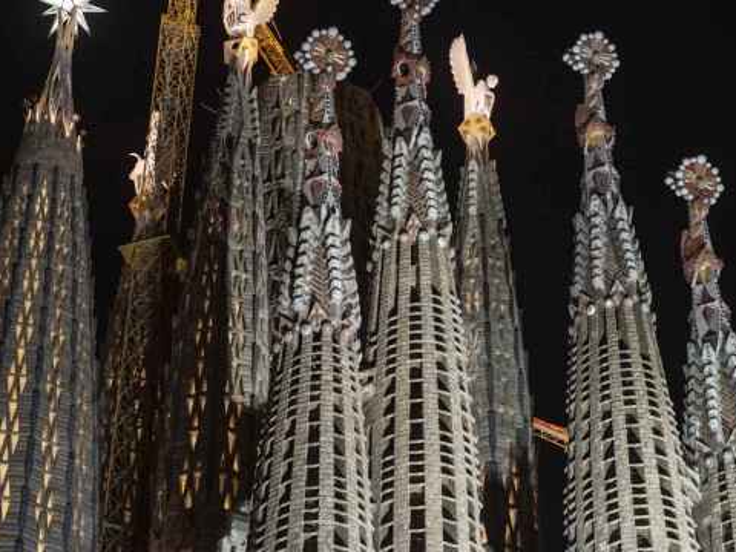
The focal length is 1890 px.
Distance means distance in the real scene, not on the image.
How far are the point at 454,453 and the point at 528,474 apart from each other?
12.2 m

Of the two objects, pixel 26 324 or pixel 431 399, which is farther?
pixel 26 324

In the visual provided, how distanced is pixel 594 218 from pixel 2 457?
23226mm

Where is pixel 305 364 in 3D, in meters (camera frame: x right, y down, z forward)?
(-1.96, 2.78, 59.54)

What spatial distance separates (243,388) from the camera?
77.1 meters

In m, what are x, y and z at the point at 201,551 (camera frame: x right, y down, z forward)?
(-6.26, 10.35, 70.86)

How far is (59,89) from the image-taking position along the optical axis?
7808 cm

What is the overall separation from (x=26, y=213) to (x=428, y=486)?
24.9 meters

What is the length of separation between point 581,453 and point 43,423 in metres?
19.0

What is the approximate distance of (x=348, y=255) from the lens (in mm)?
64060

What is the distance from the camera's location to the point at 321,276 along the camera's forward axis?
6267 centimetres

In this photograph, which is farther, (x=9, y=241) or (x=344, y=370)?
(x=9, y=241)

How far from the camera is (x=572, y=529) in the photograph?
199ft

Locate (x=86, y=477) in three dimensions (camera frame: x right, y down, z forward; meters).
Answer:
(-10.03, 7.19, 67.12)

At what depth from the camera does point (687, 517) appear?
2342 inches

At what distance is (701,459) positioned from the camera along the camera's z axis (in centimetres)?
6460

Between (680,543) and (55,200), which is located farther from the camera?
(55,200)

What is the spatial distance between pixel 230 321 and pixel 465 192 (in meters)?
11.3

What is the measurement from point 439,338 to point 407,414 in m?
3.61

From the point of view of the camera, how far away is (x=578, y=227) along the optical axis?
71.0 m

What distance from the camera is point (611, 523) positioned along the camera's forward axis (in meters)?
59.4
